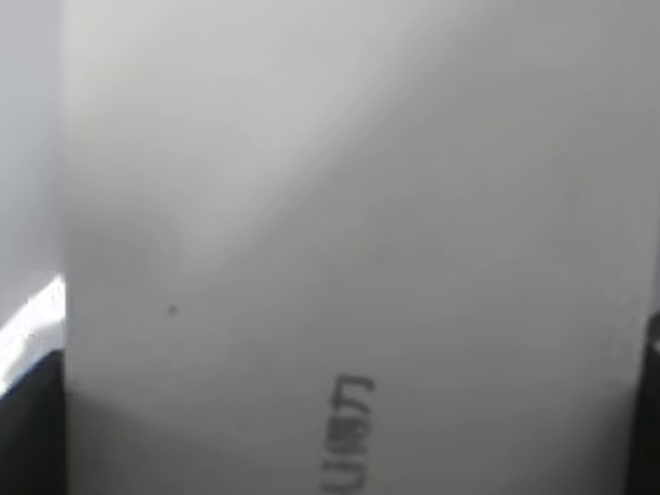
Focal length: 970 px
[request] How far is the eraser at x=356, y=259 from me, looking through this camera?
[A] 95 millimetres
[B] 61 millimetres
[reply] [A] 95 millimetres
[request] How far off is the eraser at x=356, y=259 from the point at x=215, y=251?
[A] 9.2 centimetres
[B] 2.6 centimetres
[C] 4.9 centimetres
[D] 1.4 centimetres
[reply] [D] 1.4 centimetres
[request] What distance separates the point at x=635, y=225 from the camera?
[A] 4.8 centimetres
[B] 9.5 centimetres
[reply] [B] 9.5 centimetres
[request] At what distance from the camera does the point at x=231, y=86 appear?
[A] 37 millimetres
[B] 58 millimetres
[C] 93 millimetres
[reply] [C] 93 millimetres
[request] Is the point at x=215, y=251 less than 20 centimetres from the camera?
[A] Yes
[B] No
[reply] [A] Yes
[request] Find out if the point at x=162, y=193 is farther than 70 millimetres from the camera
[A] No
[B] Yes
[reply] [B] Yes
